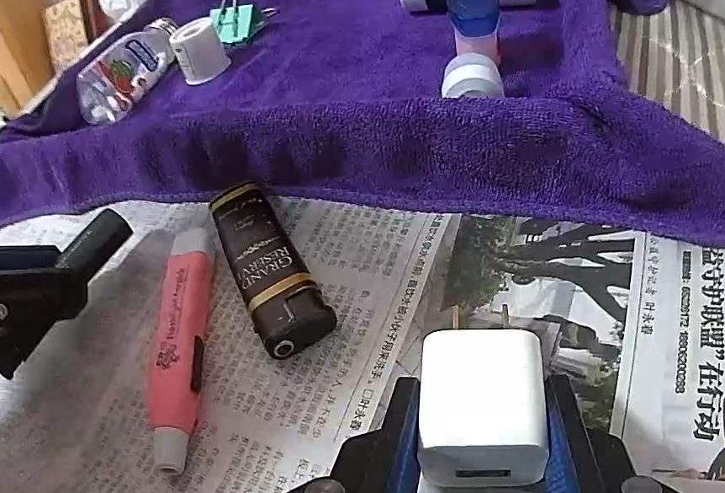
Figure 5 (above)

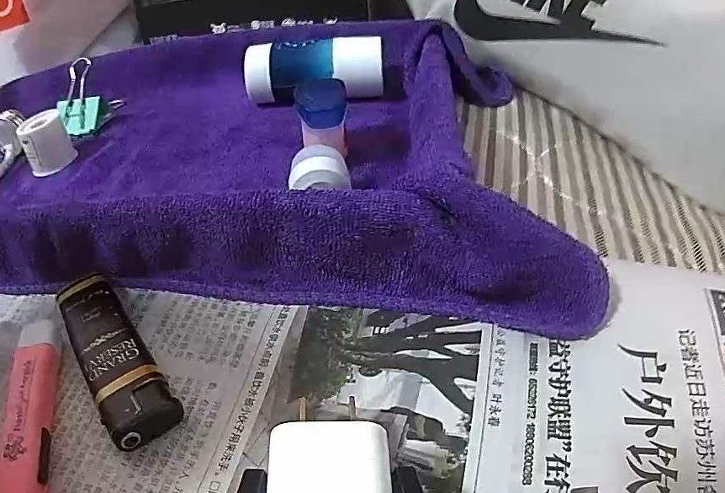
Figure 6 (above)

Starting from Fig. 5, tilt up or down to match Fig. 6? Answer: up
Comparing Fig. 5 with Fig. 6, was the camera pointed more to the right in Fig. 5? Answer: no
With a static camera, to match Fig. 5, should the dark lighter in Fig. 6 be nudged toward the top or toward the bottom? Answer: toward the top
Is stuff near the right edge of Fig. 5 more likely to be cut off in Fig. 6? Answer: no
